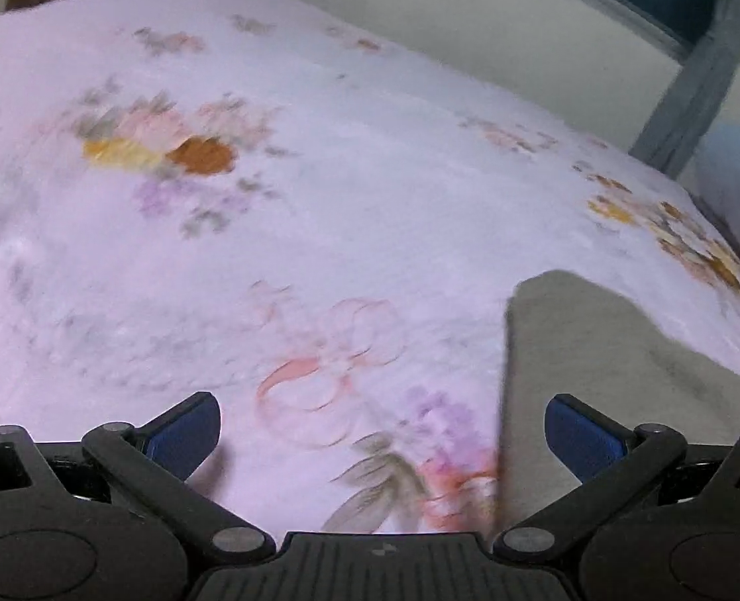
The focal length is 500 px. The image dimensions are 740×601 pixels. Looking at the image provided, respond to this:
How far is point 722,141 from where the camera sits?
108.5cm

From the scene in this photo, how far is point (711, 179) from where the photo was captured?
41.78 inches

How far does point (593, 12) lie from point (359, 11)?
34.99 inches

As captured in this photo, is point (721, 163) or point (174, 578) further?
point (721, 163)

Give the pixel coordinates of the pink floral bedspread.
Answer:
[265,231]

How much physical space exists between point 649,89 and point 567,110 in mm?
377

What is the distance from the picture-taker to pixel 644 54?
1.542 meters

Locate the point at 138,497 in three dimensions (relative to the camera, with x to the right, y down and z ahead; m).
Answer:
(-0.039, 0.034, 0.072)

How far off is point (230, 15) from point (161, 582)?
3.682 feet

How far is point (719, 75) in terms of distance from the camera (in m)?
1.432

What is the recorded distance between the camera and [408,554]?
0.201 feet

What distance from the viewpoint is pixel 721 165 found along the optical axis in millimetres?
1037

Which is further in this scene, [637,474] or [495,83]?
[495,83]

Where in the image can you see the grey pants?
[636,377]

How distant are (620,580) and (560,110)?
1962 millimetres

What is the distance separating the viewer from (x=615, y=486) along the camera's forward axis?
74 millimetres

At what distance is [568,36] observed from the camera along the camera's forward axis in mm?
1554

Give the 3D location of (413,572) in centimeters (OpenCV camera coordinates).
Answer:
(0.5, 3.6, 5.7)

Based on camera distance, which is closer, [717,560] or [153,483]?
[717,560]
